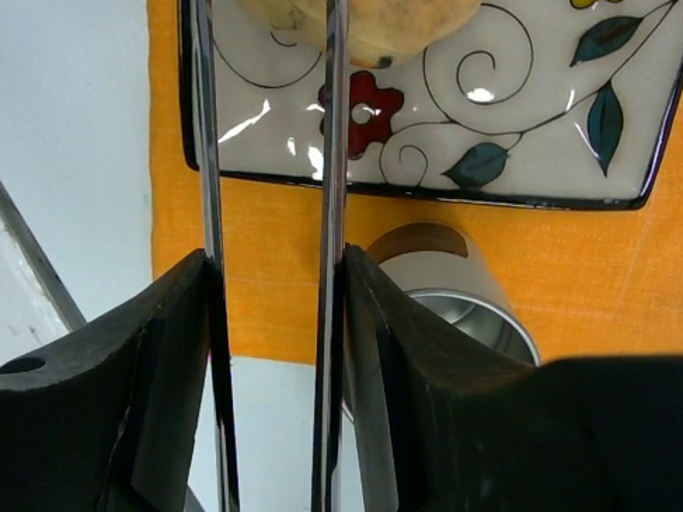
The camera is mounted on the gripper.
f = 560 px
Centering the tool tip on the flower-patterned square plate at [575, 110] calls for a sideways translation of 12.6 centimeters right.
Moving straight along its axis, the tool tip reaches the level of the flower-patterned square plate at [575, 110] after 9.6 centimeters.
